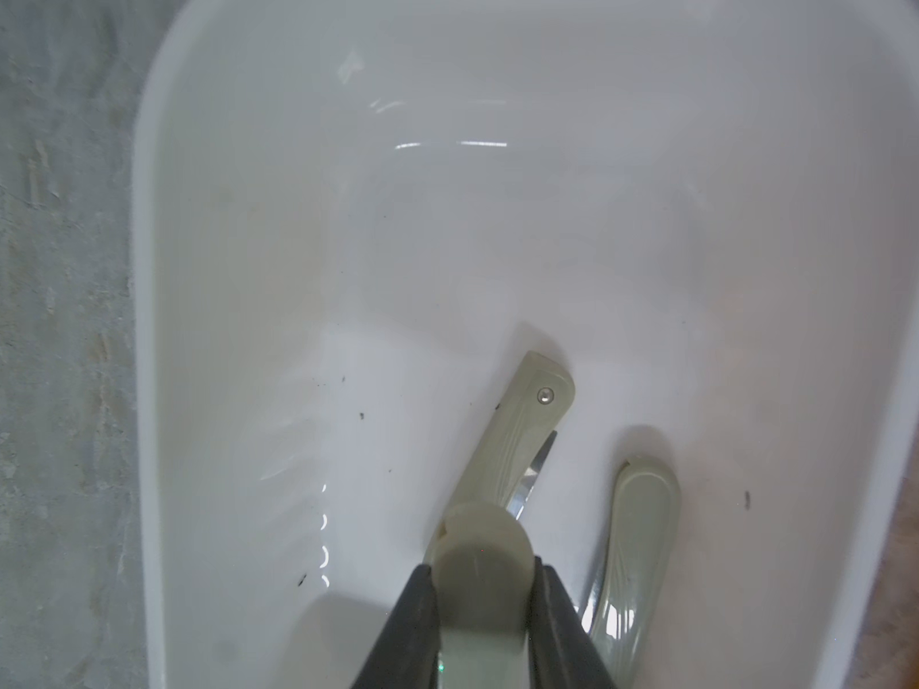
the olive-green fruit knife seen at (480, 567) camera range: 8 cm
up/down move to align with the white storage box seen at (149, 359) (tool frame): up: 5 cm
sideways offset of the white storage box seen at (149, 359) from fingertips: left: 8 cm
